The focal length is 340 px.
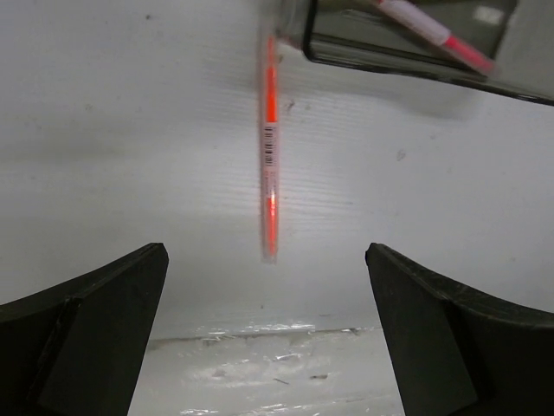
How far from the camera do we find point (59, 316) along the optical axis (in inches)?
3.07

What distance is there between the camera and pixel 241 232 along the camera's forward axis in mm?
234

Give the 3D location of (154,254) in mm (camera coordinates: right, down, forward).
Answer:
(-50, 17, 136)

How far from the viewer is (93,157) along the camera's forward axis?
190 millimetres

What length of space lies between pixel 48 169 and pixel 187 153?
76 millimetres

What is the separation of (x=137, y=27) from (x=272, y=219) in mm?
136

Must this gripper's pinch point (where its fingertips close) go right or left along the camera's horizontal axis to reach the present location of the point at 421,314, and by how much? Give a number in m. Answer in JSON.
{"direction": "right", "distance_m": 0.046}

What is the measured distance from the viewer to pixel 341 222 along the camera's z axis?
251 mm

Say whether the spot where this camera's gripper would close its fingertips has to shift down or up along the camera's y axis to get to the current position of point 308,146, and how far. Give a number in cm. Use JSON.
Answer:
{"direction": "up", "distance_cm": 5.9}

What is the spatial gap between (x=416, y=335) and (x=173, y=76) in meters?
0.170

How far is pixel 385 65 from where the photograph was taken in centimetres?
20.6

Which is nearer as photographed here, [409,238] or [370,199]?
[370,199]

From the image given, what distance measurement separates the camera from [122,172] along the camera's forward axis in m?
0.198

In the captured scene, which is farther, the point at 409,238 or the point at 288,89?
the point at 409,238

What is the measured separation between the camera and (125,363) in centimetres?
11.1

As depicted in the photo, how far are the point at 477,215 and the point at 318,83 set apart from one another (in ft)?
0.597

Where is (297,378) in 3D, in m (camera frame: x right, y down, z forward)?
(0.017, 0.153, 0.313)

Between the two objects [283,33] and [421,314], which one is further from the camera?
[283,33]

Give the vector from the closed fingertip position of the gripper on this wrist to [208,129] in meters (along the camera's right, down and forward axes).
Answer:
(-0.036, -0.065, 0.050)

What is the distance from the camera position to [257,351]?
0.938ft

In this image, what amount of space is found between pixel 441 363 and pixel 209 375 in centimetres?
24.5

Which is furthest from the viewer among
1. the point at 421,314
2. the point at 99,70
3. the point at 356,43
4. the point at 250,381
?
the point at 250,381

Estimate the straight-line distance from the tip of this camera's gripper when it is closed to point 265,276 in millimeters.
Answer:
111

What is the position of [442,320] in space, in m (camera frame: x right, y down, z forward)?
(0.040, 0.027, 0.083)

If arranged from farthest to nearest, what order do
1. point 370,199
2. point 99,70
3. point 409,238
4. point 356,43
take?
point 409,238, point 370,199, point 356,43, point 99,70

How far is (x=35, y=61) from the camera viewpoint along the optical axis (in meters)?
0.165

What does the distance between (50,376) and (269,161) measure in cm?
16.5
